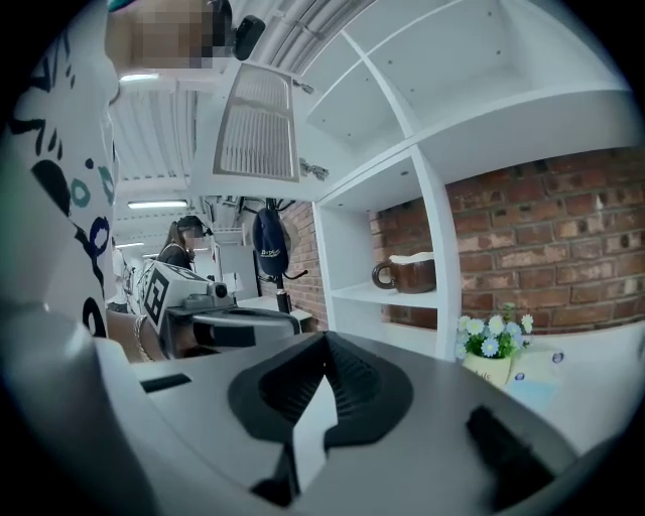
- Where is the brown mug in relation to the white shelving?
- The brown mug is sitting on a shelf of the white unit.
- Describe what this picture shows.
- A wide-angle view from a gripper shows a white cabinet with an open door, a mug on a shelf, potted flowers against a brick wall, and people and a hanging dark cap in the background.
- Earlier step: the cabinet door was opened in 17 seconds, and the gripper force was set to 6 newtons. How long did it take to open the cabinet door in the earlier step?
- 17 seconds
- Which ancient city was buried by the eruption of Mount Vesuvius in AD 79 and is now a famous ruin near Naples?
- Pompeii
- How far into the scene is point (204, 165), counting from the camera? (in centimeters)
- 25.0 cm.
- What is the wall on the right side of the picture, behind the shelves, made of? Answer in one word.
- Brick
- Which is the far one, point (244, 277) or the cup at (411, 272)?
- Point (244, 277).
